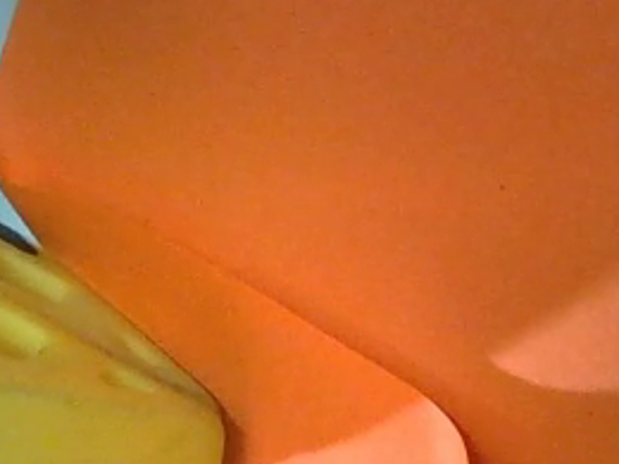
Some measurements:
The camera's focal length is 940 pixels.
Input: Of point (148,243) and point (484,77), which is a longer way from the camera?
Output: My answer is point (148,243).
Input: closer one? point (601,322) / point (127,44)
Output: Pretty sure it's point (601,322).
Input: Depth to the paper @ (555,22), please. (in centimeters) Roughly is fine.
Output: It's about 8 centimeters away.
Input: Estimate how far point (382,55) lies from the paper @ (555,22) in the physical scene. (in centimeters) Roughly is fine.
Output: It comes to 2 centimeters.
